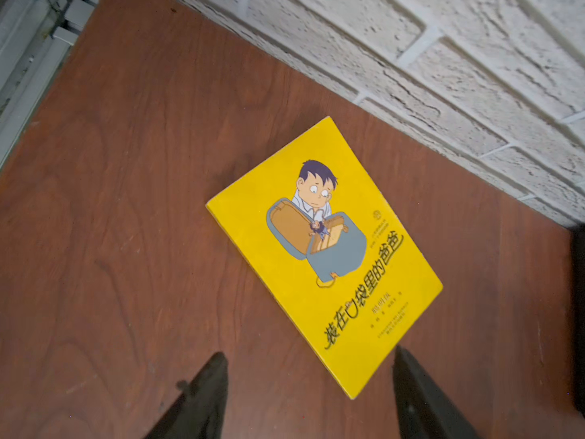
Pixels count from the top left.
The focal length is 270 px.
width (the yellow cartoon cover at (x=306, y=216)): 15.1 cm
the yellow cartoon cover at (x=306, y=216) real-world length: 21.7 cm
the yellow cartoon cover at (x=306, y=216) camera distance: 25.7 cm
